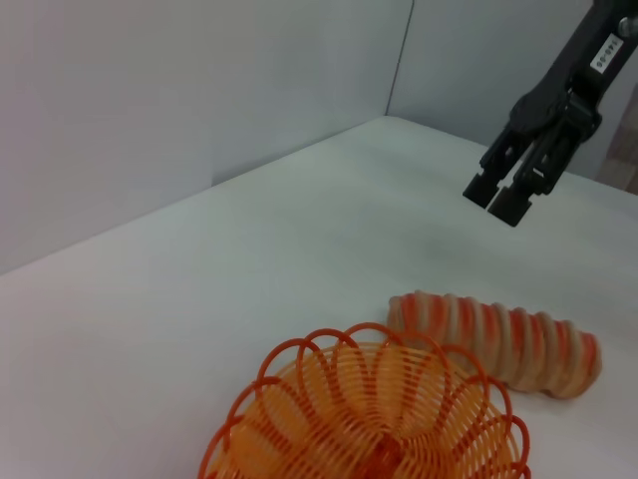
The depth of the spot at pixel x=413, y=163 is 73.1 centimeters.
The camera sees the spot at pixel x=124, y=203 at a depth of 49.6 centimeters.
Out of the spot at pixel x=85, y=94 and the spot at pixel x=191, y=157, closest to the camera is the spot at pixel x=85, y=94.
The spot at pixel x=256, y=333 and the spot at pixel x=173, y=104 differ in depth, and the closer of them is the spot at pixel x=256, y=333.
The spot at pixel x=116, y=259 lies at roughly 45.8 centimeters from the camera.
